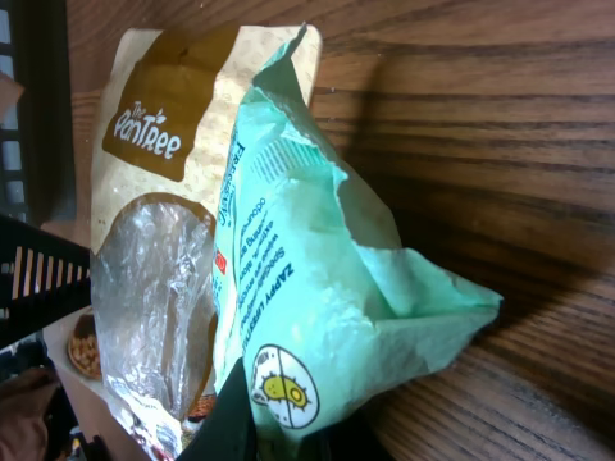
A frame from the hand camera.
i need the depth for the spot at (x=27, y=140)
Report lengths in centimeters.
roughly 37.7 cm

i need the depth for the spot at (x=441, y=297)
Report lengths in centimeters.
roughly 6.7 cm

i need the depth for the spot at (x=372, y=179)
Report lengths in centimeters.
roughly 12.0 cm

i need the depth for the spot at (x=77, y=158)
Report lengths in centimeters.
roughly 40.1 cm

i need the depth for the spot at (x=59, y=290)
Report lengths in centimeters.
roughly 20.9 cm

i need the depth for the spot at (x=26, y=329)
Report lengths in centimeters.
roughly 19.6 cm

